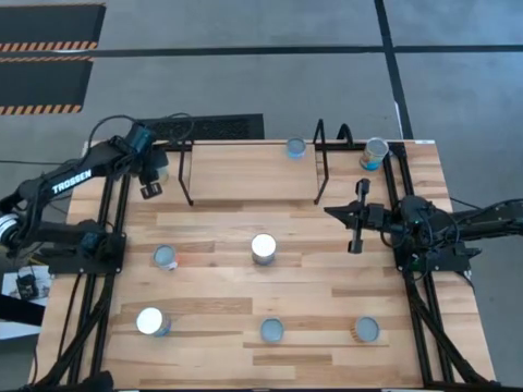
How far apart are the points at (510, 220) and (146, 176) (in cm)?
89.5
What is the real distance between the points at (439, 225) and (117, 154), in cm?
77.1
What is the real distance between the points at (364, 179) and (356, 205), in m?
0.067
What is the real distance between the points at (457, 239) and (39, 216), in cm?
95.5
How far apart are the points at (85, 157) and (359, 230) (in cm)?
65.3
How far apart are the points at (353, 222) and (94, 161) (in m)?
0.609
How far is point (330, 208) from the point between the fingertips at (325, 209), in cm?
1.4
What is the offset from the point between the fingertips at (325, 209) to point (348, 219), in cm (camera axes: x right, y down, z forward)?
5.1, 2.3, -2.0
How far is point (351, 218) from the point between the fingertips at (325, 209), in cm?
6.5
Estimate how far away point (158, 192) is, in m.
0.971
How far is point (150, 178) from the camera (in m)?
0.985
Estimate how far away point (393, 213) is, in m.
0.833
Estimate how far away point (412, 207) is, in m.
0.760
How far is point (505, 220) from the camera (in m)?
0.752
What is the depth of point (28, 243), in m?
0.704
